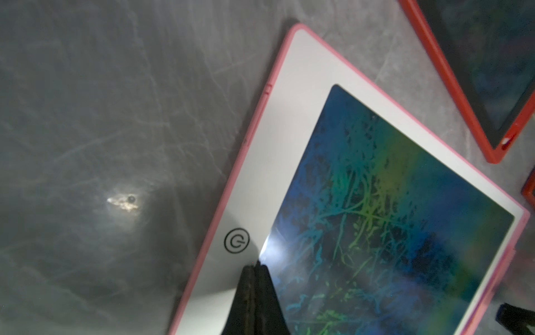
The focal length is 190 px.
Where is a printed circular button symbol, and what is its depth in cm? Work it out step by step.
Location: (236, 239)
Edges: (224, 240), (249, 240)
Apparent size = 249 − 224 = 25 px
Actual size ≈ 1.2 cm
Distance from the camera = focal length × actual size ÷ apparent size = 190 × 1.2 ÷ 25 = 9.1 cm
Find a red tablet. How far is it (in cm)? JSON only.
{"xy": [476, 36], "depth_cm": 11.3}
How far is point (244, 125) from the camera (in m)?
0.084
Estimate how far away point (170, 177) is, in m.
0.080
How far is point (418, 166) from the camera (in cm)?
12.0
